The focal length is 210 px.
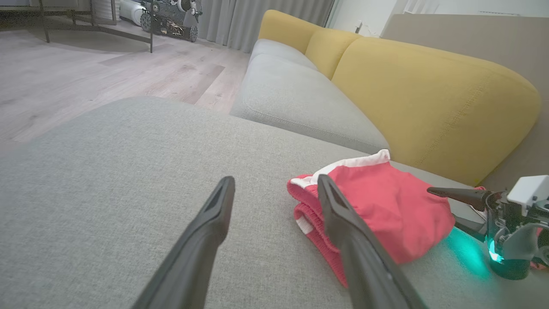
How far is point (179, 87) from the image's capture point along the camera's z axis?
4.649ft

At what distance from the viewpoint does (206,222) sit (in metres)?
0.076

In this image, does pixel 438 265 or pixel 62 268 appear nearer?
pixel 62 268

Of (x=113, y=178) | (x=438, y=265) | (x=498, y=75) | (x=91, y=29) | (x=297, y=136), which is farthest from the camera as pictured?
(x=91, y=29)

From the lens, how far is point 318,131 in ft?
2.128

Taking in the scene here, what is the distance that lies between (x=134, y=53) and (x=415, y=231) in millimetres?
2240

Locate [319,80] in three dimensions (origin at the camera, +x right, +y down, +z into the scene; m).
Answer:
(0.257, -0.477, 1.185)

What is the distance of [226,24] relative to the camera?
318.4cm

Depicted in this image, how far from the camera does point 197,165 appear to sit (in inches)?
10.89

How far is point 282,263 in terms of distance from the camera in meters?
0.203

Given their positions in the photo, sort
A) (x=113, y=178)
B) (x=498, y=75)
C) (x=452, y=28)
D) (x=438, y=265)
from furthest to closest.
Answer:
1. (x=452, y=28)
2. (x=498, y=75)
3. (x=438, y=265)
4. (x=113, y=178)

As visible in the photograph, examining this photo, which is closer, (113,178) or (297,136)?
(113,178)

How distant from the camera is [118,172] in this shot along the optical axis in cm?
23.4

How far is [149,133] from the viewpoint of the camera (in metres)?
0.311

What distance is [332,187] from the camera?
9.5 centimetres

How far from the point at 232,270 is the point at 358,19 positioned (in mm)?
2612

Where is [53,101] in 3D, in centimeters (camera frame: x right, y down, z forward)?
(-99.1, -28.3, 88.7)

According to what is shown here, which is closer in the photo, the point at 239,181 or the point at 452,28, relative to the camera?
the point at 239,181

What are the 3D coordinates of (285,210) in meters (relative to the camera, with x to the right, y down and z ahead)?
(0.013, 0.057, 0.254)

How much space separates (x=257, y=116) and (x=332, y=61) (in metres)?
1.303

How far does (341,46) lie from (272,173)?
1609mm

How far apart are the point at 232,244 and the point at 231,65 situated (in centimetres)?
253.3

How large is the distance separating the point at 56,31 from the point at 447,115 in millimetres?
2717
